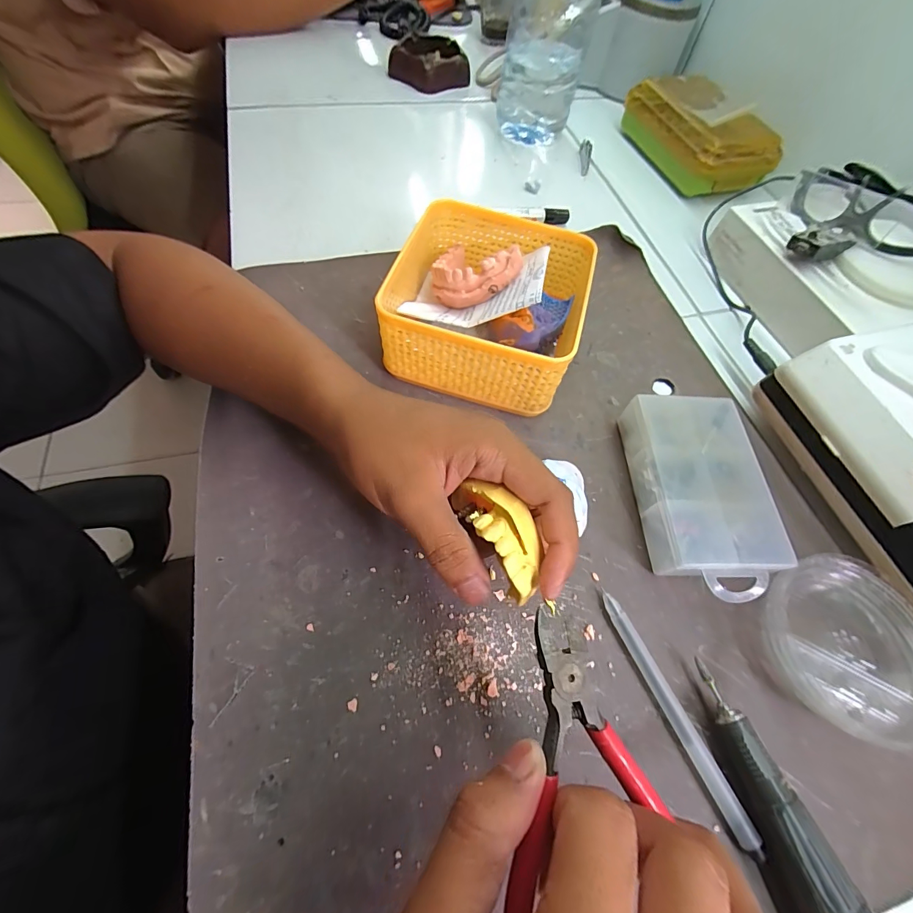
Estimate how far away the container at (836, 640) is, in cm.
22.5
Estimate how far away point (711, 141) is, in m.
0.428
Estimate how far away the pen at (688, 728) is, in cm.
21.3
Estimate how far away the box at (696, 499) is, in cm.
26.0
